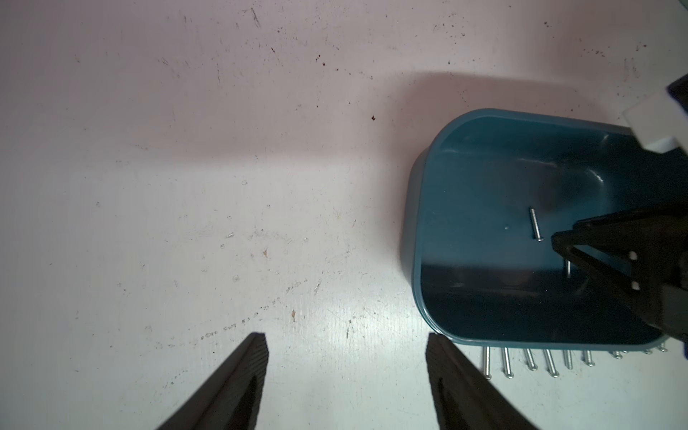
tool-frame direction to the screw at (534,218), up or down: Down.
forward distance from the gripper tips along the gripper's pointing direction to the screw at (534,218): 0.154 m.
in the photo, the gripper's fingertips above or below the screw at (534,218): Below.
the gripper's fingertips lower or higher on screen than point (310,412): Higher.
